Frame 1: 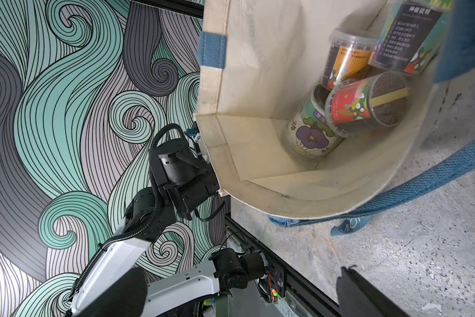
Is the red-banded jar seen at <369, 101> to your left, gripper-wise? no
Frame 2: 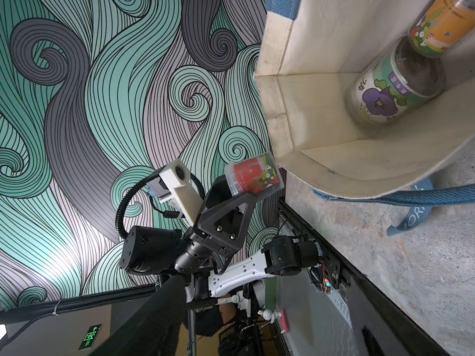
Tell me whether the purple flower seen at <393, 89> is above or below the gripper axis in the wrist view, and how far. up by 6.6 centimeters
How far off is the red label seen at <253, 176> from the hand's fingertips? 18.6 centimeters
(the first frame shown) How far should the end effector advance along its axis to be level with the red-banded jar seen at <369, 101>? 17.0 centimeters
